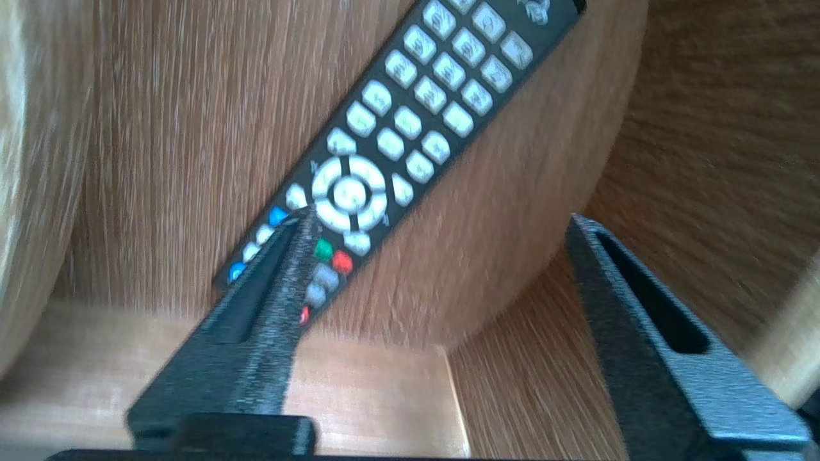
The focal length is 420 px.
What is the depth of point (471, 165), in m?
0.188
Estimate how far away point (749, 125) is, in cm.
12.4
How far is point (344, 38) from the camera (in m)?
0.166
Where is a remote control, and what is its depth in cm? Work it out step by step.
Position in the image: (465, 48)
Opposite edges: (346, 96), (439, 176)
Size in pixels = √((439 - 346)² + (176 - 96)²) = 123 px
Real size ≈ 4.7 cm
Depth = focal length · real size / size in pixels = 420 · 4.7 / 123 = 16.0 cm
